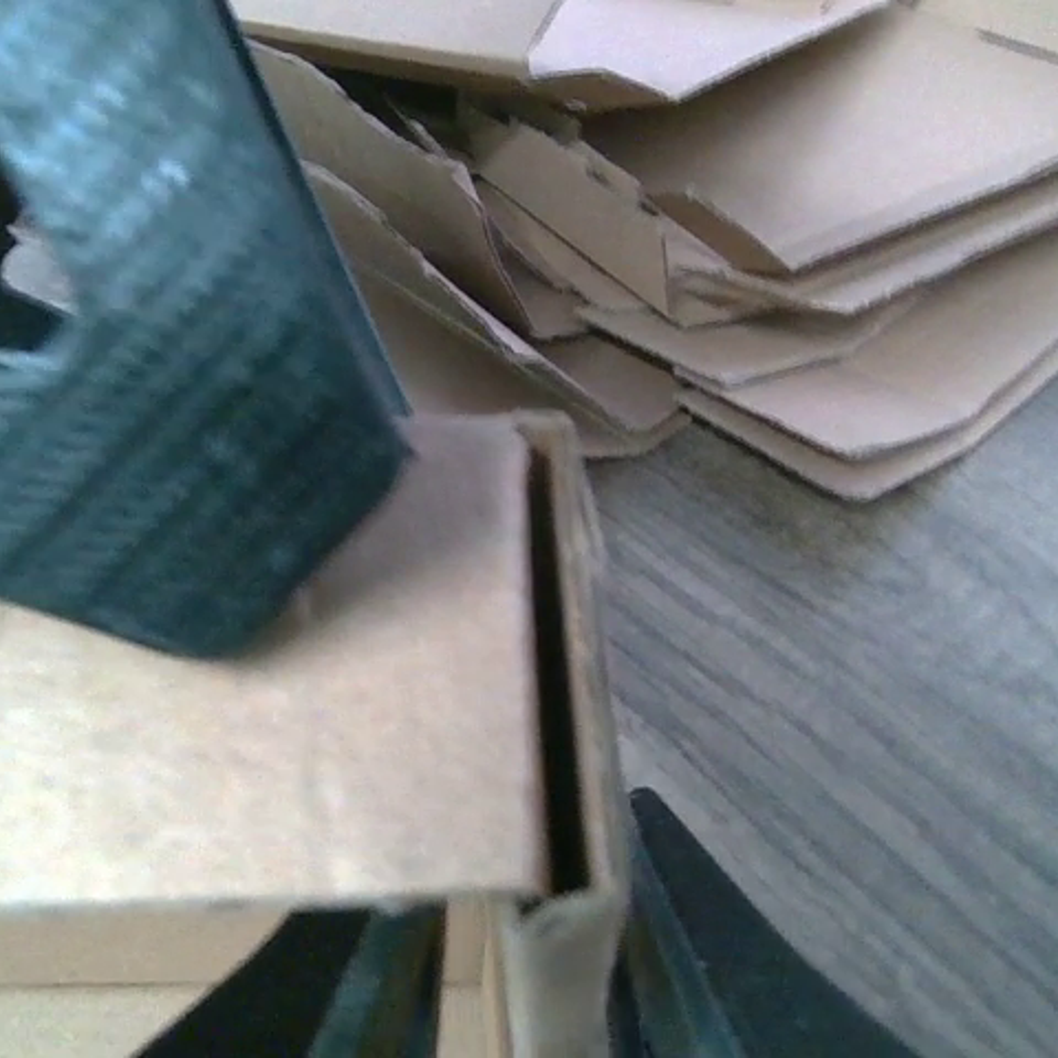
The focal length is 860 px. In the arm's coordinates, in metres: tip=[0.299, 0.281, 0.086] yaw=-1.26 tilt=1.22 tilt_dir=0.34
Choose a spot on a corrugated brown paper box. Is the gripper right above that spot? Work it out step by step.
Corrugated brown paper box: pixel (62, 821)
Spot straight below the gripper: (521, 839)
Offset right in the image ≈ -0.027 m
Offset up in the image ≈ -0.018 m (measured in the arm's xy plane; from this camera angle, the point appears above the landing spot)
Image right, in the arm's axes = (cos(yaw), sin(yaw)) = (cos(-1.26), sin(-1.26)) = (0.306, -0.952)
Image up, in the arm's axes = (-sin(yaw), cos(yaw)) = (0.952, 0.306)
Move = offset right × image right + offset up × image up = -0.027 × (0.306, -0.952) + (-0.018) × (0.952, 0.306) = (-0.025, 0.020) m
Goal = tip + move = (0.299, 0.281) + (-0.025, 0.020) = (0.274, 0.301) m
Distance to move = √((-0.025)² + 0.020²) = 0.032 m
Lined up (within 0.02 m)? 0.032 ≥ 0.02, so no
